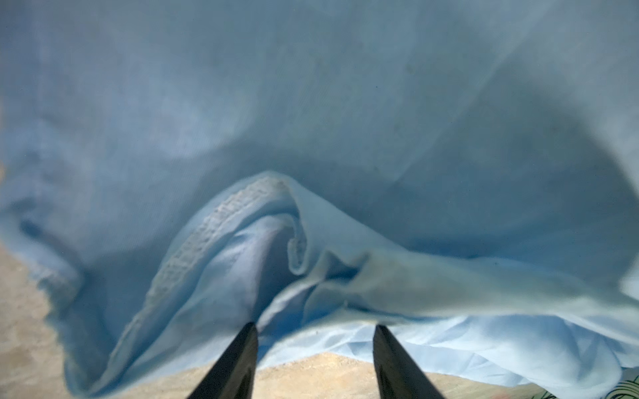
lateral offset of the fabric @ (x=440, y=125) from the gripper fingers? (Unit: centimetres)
Approximately 4.6 centimetres to the right.

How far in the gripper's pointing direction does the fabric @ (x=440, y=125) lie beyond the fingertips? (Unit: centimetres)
Approximately 2.2 centimetres.

